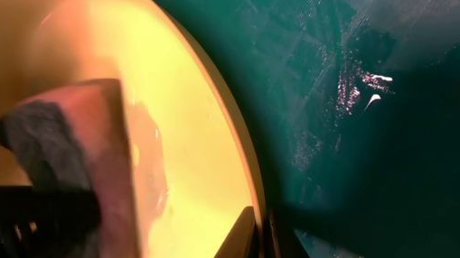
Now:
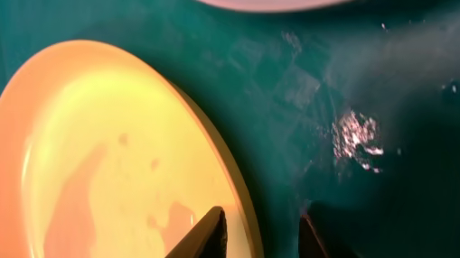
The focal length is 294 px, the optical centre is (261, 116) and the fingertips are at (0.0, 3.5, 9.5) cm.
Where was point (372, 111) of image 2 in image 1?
[387, 24]
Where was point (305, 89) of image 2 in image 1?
[307, 2]
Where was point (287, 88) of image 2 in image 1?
[286, 2]
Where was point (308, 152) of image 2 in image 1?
[309, 78]
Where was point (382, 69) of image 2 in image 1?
out of view
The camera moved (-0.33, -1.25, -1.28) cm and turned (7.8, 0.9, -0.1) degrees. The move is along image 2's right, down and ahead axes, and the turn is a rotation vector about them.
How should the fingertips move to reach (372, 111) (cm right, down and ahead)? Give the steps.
In image 1: (387, 24)
Lens distortion: small
With the camera's turn undone = (387, 24) rotated by (-7.8, -0.9, 0.1) degrees = (378, 67)
Shift in y = 67 − 111 = -44 px
Pixels from centre = 67 − 116 = -49 px
Depth = (focal length × move down − pixels from centre × move ahead) / shift = (294 × (-1.25) − (-49) × (-1.28)) / (-44) = (-367.5 − 62.72) / (-44) = -430.22 / (-44) = 9.8 cm
Right of the camera = (x − centre x) × depth / focal length = (372 − 261) × 9.8 / 294 = 3.7 cm
Down from the camera = (y − centre y) × depth / focal length = (111 − 116) × 9.8 / 294 = -0.2 cm
Offset = (right, down, depth) − fingertips = (3.7, -0.2, 9.8) − (0.0, 3.5, 9.5) = (3.7, -3.7, 0.3) cm
Between the fingers? no
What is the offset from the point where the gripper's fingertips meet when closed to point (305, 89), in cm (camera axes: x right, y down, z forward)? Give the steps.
In image 1: (307, 2)
Lens distortion: small
With the camera's turn undone = (307, 2) rotated by (-7.8, -0.9, 0.1) degrees = (301, 46)
Shift in y = 46 − 89 = -43 px
Pixels from centre = 46 − 116 = -70 px
Depth = (focal length × move down − pixels from centre × move ahead) / shift = (294 × (-1.25) − (-70) × (-1.28)) / (-43) = (-367.5 − 89.6) / (-43) = -457.1 / (-43) = 10.6 cm
Right of the camera = (x − centre x) × depth / focal length = (305 − 261) × 10.6 / 294 = 1.6 cm
Down from the camera = (y − centre y) × depth / focal length = (89 − 116) × 10.6 / 294 = -1.0 cm
Offset = (right, down, depth) − fingertips = (1.6, -1.0, 10.6) − (0.0, 3.5, 9.5) = (1.6, -4.5, 1.1) cm
Between the fingers? no
